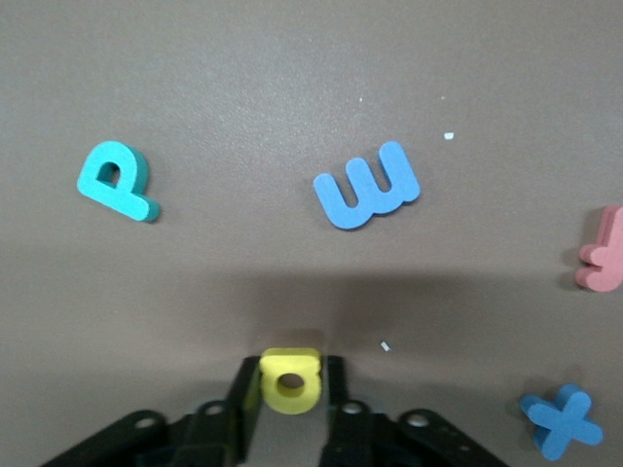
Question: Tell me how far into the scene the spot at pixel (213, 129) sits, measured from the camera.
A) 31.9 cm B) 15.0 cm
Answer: B

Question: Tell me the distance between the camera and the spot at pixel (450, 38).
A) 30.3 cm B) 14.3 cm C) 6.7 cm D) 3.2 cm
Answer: B

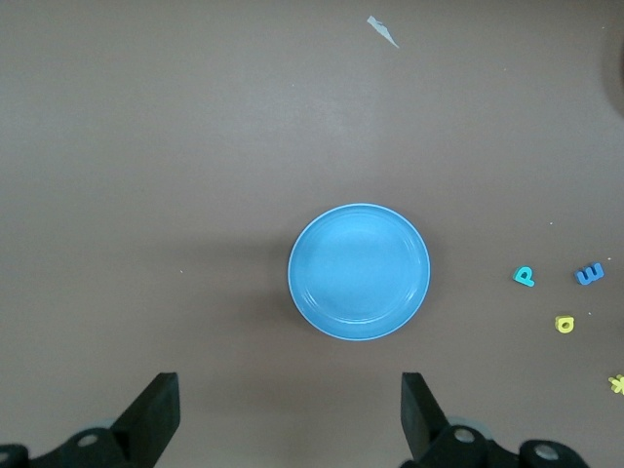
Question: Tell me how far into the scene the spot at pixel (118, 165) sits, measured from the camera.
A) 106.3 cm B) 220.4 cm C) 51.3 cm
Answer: C

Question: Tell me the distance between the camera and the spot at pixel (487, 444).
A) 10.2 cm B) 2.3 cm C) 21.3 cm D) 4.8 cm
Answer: A

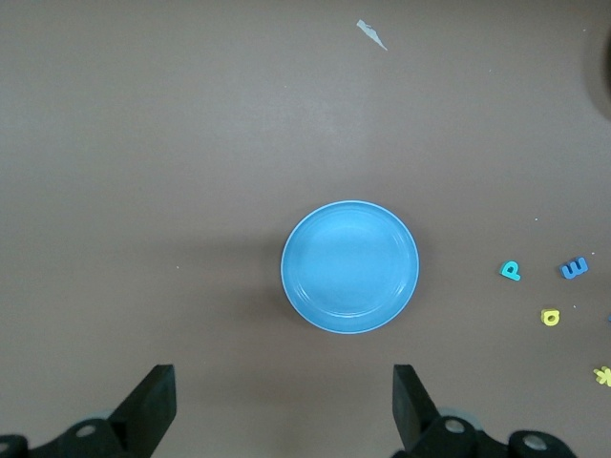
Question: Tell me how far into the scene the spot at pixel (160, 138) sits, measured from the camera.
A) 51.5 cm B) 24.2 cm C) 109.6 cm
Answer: A

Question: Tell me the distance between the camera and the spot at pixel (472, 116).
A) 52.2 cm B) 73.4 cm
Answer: A

